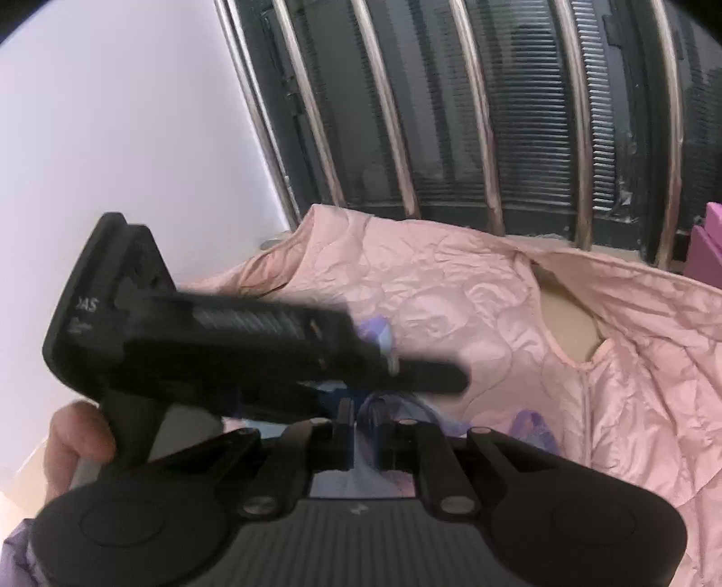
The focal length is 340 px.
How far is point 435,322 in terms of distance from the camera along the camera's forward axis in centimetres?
36.5

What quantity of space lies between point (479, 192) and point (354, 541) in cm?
60.9

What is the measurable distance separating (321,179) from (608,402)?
66.6 centimetres

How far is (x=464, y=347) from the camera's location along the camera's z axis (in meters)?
0.325

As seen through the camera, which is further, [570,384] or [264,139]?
[264,139]

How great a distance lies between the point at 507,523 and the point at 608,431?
0.224 metres

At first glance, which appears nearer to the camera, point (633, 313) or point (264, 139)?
point (633, 313)

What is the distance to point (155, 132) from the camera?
47.1cm

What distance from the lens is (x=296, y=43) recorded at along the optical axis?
38.0cm

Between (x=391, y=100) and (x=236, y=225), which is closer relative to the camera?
(x=391, y=100)

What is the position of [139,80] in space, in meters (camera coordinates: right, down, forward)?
(-0.424, -0.467, 0.398)

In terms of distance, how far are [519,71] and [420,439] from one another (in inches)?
22.52

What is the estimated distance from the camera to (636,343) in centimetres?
24.4

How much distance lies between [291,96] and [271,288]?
16.07 inches

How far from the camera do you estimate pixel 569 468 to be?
0.197 ft

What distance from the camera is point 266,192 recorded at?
2.434 feet

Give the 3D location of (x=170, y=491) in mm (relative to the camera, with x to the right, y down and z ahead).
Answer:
(-37, 32, 52)

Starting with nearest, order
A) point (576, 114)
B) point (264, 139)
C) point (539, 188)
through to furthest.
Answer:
point (576, 114), point (539, 188), point (264, 139)

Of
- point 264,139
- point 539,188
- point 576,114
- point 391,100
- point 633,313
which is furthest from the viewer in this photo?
point 264,139

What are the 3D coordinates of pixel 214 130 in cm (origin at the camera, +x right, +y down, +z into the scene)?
(-31.7, -42.1, 58.0)

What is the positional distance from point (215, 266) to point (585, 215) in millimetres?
687

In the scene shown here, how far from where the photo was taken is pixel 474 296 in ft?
1.259

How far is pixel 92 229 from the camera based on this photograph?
42.0cm
